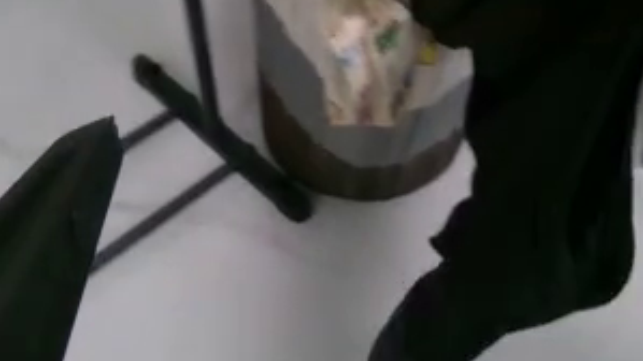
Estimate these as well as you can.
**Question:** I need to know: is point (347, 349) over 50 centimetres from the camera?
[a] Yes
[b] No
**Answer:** [a] Yes

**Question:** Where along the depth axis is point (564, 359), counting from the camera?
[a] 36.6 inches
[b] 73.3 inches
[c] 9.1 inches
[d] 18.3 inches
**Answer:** [a] 36.6 inches

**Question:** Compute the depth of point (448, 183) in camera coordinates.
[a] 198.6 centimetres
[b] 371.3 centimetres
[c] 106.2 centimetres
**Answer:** [c] 106.2 centimetres

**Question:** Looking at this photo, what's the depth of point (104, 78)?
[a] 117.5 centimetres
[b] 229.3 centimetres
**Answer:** [a] 117.5 centimetres

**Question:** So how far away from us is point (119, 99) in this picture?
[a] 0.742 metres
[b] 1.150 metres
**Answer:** [b] 1.150 metres

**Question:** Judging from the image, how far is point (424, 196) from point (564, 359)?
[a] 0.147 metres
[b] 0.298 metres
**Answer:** [b] 0.298 metres

